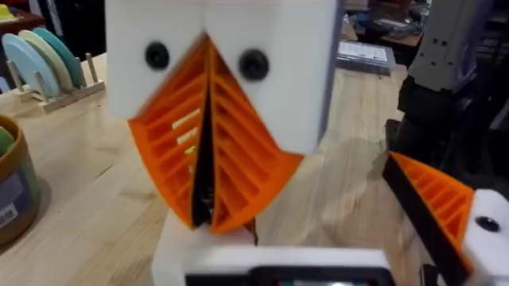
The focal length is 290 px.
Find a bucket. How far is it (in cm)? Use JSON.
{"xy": [20, 193], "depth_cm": 28.6}
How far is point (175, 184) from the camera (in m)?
0.149
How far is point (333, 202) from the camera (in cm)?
38.7
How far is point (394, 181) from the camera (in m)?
0.189
